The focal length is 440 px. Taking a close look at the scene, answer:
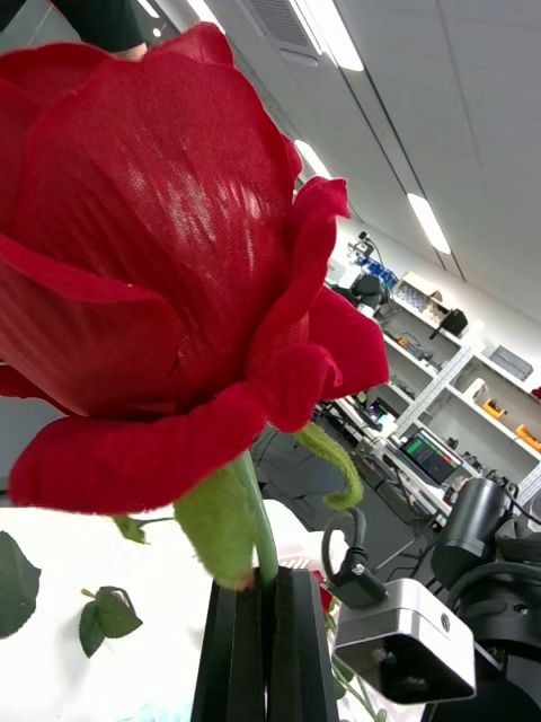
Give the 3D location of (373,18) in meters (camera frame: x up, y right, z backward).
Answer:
(2.456, 0.755, -3.129)

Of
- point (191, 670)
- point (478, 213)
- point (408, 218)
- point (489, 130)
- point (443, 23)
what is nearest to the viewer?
point (191, 670)

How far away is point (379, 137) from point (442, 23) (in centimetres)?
178.9

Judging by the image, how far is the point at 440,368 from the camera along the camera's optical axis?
5.786 meters

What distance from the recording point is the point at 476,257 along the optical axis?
17.565 feet

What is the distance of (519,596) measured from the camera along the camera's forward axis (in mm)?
218

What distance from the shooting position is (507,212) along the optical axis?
4033 millimetres

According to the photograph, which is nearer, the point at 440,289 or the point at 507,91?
the point at 507,91

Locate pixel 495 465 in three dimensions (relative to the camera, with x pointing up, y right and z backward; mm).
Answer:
(-1251, 2725, -5270)

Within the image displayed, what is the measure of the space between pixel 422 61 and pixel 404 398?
377.9 cm

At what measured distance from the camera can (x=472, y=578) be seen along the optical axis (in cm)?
24.3

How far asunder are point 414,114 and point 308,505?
11.045ft

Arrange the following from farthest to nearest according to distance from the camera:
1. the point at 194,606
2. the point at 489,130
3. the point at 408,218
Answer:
the point at 408,218, the point at 489,130, the point at 194,606

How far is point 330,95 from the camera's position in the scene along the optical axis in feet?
14.717

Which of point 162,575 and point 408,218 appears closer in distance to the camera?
point 162,575

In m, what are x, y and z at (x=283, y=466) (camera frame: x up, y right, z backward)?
(-0.832, 0.121, -3.496)

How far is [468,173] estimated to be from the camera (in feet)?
12.971

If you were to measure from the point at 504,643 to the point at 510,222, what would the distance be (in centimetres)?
475.5

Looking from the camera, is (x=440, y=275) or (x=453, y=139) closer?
(x=453, y=139)

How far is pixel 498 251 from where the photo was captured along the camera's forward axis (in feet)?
15.748

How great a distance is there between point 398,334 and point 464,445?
5.578 ft

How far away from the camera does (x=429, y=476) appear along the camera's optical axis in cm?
290.9

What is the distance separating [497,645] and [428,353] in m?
6.075
